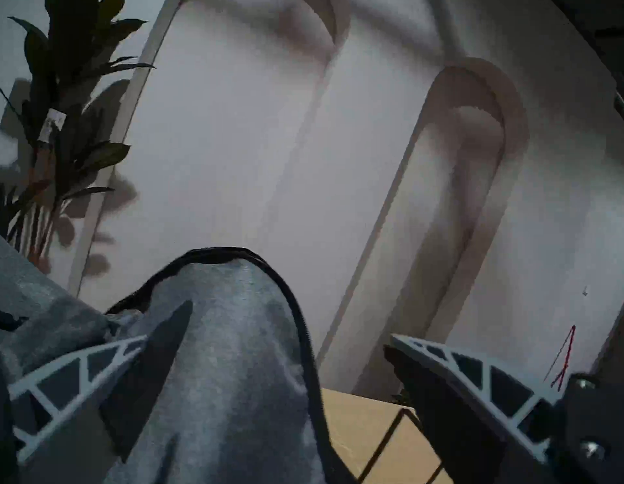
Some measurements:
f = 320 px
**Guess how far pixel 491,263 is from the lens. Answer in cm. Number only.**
191.3

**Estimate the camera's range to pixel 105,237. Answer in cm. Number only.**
143.7

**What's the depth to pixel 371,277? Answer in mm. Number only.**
1911

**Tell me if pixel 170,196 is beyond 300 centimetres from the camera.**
No

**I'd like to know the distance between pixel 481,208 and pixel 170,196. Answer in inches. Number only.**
74.5

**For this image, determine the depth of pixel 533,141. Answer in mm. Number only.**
1868

